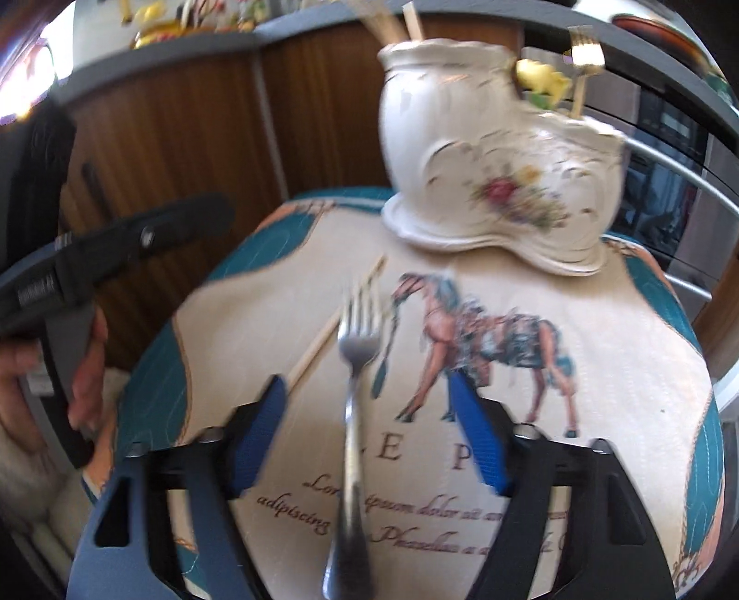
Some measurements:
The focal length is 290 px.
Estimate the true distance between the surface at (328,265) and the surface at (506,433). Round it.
Approximately 0.17 m.
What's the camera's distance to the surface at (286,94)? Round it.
Approximately 0.42 m.
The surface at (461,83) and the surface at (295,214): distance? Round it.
Approximately 0.20 m.
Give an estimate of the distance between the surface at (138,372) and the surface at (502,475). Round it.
Approximately 0.22 m.
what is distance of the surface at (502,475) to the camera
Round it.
Approximately 0.06 m.
